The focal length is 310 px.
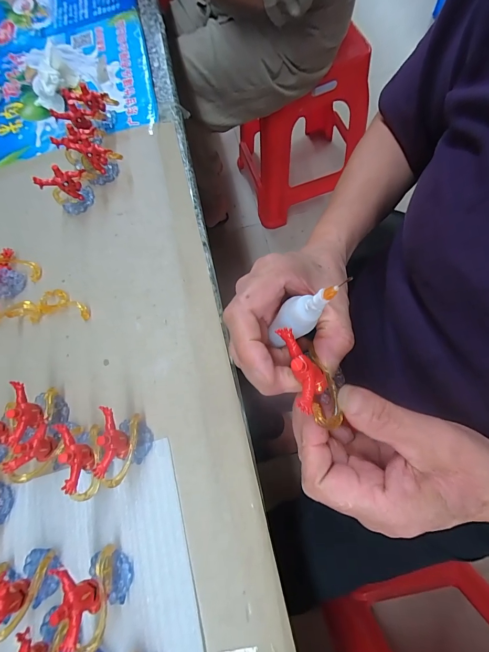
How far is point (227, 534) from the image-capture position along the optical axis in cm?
23.9

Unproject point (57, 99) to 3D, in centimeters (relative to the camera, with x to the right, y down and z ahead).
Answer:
(-24.3, -29.5, 39.7)

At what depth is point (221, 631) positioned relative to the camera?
22.1 centimetres

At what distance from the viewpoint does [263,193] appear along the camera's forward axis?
106.2cm

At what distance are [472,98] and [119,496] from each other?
1.214ft

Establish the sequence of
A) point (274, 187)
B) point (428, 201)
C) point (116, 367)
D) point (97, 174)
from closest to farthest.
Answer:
point (428, 201), point (116, 367), point (97, 174), point (274, 187)

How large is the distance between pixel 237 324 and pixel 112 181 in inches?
12.03

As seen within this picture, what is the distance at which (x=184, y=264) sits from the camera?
1.068ft

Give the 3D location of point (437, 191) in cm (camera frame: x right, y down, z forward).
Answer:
(13.1, -9.1, 20.8)

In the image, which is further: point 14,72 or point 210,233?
point 210,233

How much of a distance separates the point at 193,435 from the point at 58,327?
0.596 feet

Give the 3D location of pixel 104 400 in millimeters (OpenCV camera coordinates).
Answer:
(-131, 70, 284)

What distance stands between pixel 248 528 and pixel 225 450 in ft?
0.20

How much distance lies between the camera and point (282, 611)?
0.23m

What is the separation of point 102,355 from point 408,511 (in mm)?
272

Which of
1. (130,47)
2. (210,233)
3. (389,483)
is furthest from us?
(210,233)

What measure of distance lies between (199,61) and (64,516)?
80.6 centimetres

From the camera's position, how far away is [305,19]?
1.963 feet

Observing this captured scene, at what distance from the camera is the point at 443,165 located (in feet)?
0.66

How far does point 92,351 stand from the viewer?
30.2 centimetres

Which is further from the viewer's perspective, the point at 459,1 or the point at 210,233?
the point at 210,233

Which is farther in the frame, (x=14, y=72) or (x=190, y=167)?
(x=14, y=72)

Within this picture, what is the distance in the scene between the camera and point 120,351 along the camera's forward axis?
0.977 ft
